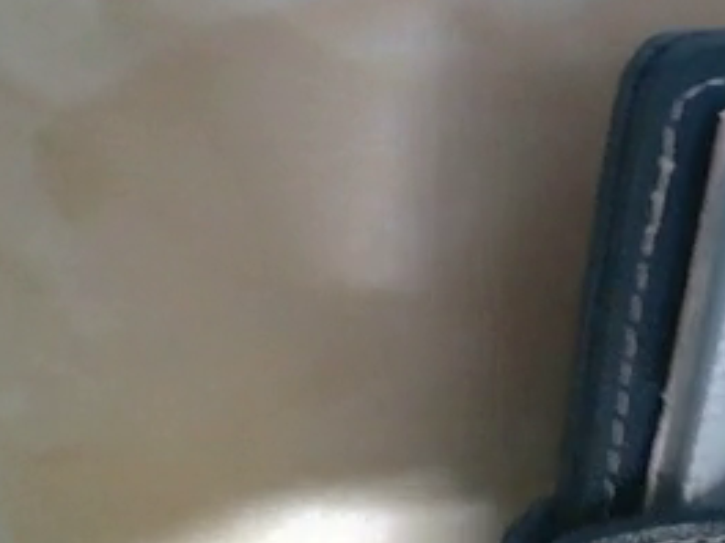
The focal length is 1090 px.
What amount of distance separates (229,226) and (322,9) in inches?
0.77

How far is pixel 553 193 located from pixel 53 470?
5.1 cm

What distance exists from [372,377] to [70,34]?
4.1 cm

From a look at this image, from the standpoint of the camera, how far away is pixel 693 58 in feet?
0.29

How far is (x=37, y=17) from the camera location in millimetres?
81

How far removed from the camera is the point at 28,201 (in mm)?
86

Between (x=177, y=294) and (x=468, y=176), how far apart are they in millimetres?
28

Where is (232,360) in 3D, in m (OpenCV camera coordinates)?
(-0.011, 0.008, 0.098)

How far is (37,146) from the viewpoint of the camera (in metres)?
0.08

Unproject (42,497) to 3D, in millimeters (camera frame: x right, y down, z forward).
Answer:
(-26, 19, 96)

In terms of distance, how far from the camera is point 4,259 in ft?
0.28

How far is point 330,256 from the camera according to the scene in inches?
3.81

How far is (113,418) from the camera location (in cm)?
9.6

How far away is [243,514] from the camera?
10.4cm

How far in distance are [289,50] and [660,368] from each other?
0.04 m

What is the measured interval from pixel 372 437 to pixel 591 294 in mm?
26

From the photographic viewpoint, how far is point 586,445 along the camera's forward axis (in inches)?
3.82

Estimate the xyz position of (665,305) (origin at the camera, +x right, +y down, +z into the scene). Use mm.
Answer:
(27, 3, 93)
